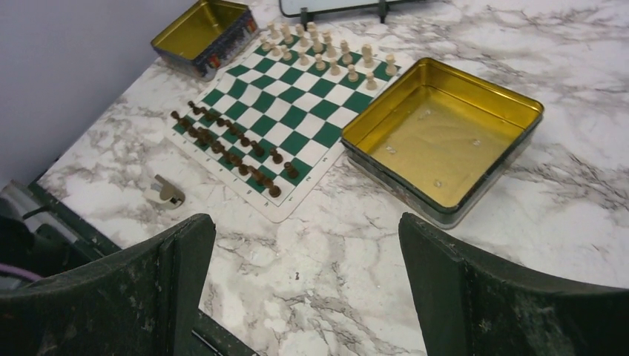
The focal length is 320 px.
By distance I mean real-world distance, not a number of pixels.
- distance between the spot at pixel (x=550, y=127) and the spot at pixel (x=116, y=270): 47 cm
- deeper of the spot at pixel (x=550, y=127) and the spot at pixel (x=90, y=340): the spot at pixel (x=550, y=127)
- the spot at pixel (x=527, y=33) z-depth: 48 cm
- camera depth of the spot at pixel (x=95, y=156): 62 cm
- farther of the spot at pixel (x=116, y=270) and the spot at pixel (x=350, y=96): the spot at pixel (x=350, y=96)
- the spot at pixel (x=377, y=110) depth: 43 cm
